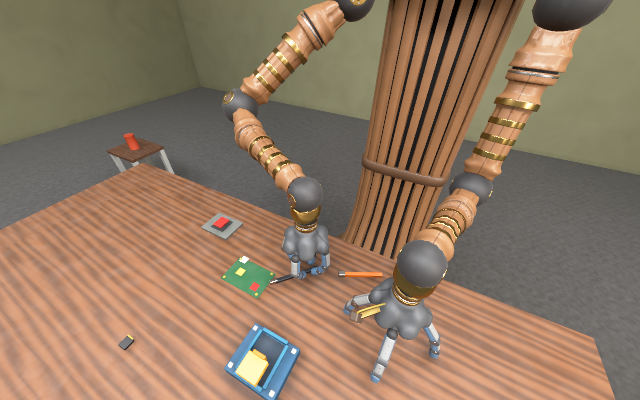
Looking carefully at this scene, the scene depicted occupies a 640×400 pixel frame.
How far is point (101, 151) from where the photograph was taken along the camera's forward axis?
285.7 cm

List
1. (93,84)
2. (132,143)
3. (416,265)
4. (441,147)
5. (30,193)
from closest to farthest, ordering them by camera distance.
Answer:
1. (416,265)
2. (441,147)
3. (132,143)
4. (30,193)
5. (93,84)

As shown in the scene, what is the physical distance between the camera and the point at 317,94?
12.975 feet

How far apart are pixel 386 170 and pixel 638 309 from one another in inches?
77.96

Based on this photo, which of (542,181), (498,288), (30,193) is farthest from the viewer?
(542,181)

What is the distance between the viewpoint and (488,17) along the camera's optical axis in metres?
0.644

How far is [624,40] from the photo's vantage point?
88.57 inches

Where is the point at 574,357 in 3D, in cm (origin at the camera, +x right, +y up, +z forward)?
(61.9, -38.3, 57.6)

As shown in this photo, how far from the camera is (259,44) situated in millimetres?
3916

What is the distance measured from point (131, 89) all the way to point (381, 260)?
5026 millimetres

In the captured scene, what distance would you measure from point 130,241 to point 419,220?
1.140m

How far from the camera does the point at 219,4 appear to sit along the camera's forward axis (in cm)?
383.7

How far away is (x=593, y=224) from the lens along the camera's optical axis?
2.087 meters

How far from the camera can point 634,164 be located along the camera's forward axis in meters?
2.703

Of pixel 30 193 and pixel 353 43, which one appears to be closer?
pixel 30 193

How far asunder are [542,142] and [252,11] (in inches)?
175.80

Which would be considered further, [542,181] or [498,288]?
[542,181]

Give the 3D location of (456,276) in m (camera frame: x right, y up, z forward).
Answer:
(0.952, -0.534, 1.654)

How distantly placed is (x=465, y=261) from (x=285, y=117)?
318.3cm

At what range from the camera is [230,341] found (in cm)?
58.6

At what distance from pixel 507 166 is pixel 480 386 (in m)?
3.059

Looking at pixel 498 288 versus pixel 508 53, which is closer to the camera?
pixel 498 288

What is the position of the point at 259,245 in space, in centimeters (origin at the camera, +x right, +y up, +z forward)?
(-20.8, -15.7, 81.6)
